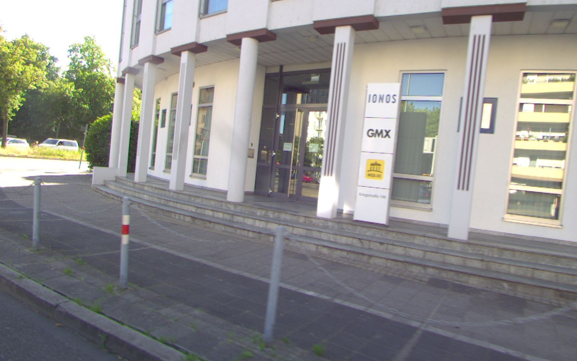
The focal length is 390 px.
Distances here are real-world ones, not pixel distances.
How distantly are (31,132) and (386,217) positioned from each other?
2764 inches

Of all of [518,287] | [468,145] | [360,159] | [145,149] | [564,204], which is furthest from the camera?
[145,149]

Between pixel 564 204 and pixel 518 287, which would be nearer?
pixel 518 287

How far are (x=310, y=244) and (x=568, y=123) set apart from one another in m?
5.18

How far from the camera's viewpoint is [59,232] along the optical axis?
6.67m

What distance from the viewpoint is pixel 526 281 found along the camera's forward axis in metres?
5.10

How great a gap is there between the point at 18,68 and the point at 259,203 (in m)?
32.1

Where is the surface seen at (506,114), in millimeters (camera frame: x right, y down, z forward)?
(4107, -1197, 6986)

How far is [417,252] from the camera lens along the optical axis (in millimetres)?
5938

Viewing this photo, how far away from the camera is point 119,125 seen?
1606 centimetres

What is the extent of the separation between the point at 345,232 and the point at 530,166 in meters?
3.70

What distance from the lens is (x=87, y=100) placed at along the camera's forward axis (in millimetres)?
64554

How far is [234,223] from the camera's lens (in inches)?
310

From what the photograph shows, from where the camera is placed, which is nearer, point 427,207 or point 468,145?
point 468,145

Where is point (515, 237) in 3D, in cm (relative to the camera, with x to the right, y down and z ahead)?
(421, 101, 683)

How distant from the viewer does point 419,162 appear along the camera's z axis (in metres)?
7.86

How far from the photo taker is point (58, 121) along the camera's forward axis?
2437 inches

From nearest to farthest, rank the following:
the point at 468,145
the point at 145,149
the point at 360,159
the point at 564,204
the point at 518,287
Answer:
the point at 518,287 → the point at 468,145 → the point at 564,204 → the point at 360,159 → the point at 145,149

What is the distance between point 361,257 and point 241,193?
3523 mm

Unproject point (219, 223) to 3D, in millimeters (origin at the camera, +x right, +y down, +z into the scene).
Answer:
(-1349, 823, 7732)

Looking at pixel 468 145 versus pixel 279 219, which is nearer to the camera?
pixel 468 145

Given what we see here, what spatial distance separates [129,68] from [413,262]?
459 inches

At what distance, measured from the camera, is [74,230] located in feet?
23.2
